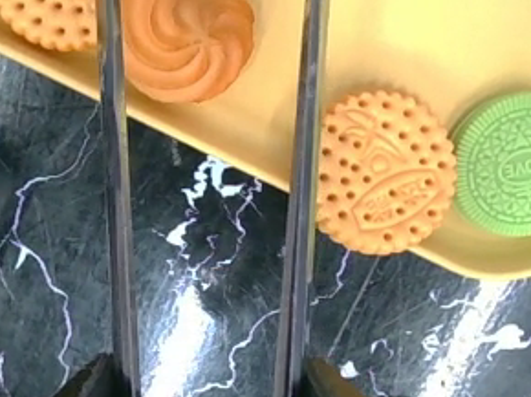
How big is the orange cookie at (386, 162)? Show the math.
True size ≈ 4.7 cm
Opposite edges: (386, 92), (386, 253)
Apparent size = 253 - 92 = 161 px
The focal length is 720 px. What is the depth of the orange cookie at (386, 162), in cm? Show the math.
Distance = focal length * true size / apparent size = 720 * 4.7 / 161 = 21.0 cm
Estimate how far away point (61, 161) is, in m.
0.228
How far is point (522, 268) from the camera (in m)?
0.224
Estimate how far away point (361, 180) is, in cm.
20.6
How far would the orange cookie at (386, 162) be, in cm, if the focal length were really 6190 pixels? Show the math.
Distance = focal length * true size / apparent size = 6190 * 4.7 / 161 = 180.7 cm
